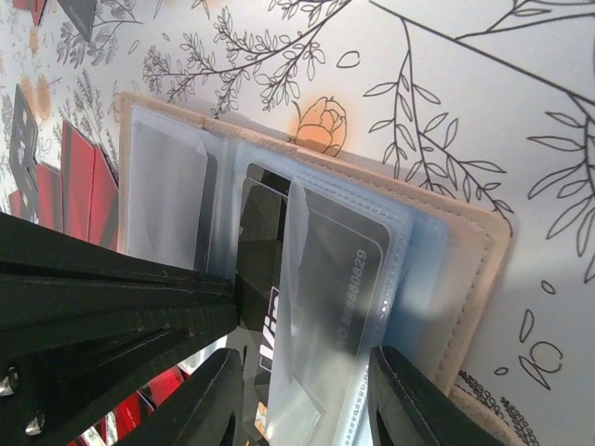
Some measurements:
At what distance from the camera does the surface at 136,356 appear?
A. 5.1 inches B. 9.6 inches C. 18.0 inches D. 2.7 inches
A. 5.1 inches
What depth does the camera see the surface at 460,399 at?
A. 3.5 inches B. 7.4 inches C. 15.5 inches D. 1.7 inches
A. 3.5 inches
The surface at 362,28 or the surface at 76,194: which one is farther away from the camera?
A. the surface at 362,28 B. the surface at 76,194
B. the surface at 76,194
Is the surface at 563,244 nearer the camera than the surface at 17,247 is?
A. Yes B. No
A. Yes
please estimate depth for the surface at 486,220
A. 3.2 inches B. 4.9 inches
A. 3.2 inches
